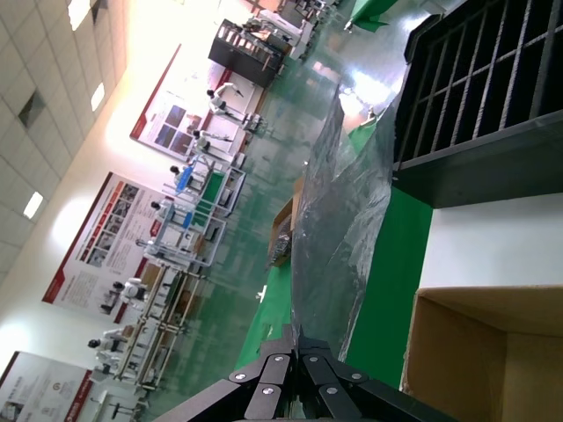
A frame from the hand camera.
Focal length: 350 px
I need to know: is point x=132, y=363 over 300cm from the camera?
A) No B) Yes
B) Yes
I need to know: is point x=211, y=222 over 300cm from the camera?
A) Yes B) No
A) Yes
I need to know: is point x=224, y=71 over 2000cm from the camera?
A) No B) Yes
A) No
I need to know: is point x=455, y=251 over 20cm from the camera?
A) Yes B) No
A) Yes
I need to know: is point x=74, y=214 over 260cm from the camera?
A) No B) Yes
B) Yes
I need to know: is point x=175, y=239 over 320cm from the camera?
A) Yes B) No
A) Yes
